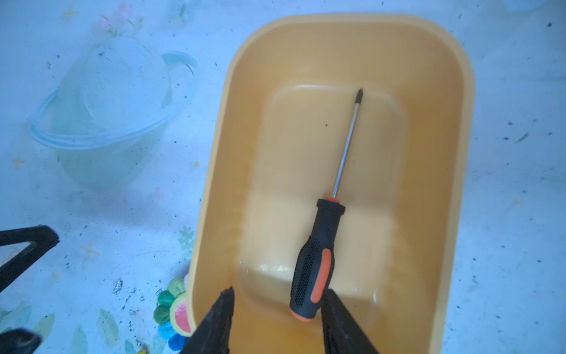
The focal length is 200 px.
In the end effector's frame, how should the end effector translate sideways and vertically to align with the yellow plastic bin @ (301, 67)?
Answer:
2.5 centimeters right, 9.7 centimeters up
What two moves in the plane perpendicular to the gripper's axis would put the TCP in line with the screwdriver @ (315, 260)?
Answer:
3.3 centimeters right, 4.0 centimeters down
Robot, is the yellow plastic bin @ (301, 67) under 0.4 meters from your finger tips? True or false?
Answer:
true
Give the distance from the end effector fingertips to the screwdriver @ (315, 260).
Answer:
8.0 centimeters
